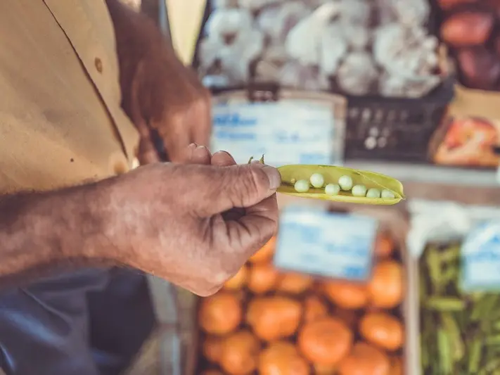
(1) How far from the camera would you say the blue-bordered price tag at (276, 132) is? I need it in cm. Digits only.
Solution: 103.3
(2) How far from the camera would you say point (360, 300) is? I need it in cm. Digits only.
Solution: 109.7
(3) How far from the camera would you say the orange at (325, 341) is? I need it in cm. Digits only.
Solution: 104.4
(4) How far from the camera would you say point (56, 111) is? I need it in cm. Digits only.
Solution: 72.3
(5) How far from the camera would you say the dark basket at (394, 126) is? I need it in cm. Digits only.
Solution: 102.3
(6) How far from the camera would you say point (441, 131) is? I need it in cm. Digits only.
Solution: 102.0
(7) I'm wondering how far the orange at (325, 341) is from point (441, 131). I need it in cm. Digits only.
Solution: 33.5
